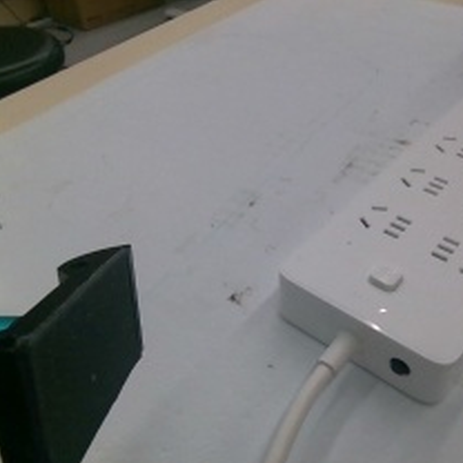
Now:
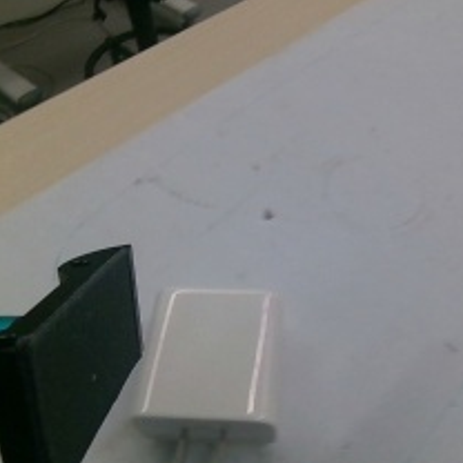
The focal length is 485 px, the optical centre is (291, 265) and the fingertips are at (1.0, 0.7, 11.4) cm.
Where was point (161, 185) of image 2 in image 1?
out of view
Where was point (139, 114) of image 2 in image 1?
out of view
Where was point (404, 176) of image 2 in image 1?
[119, 185]
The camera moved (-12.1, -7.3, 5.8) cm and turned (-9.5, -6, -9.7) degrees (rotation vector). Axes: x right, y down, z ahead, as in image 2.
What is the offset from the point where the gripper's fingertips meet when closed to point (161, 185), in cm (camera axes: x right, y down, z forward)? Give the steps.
In image 1: out of view, so can't triangulate
Depth: about 24.0 cm
Right of the camera = (x - centre x) * depth / focal length = (161 - 291) * 24.0 / 485 = -6.4 cm
Down from the camera = (y - centre y) * depth / focal length = (185 - 265) * 24.0 / 485 = -4.0 cm
From the fingertips = (right, down, depth) - fingertips = (-6.4, -4.0, 24.0) - (1.0, 0.7, 11.4) = (-7.4, -4.7, 12.6) cm
Would the fingertips close on that exact spot? no
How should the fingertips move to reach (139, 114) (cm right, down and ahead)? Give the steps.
In image 1: out of view, so can't triangulate
Depth: about 28.5 cm
Right of the camera = (x - centre x) * depth / focal length = (139 - 291) * 28.5 / 485 = -8.9 cm
Down from the camera = (y - centre y) * depth / focal length = (114 - 265) * 28.5 / 485 = -8.9 cm
From the fingertips = (right, down, depth) - fingertips = (-8.9, -8.9, 28.5) - (1.0, 0.7, 11.4) = (-9.9, -9.6, 17.1) cm
Would the fingertips close on that exact spot? no
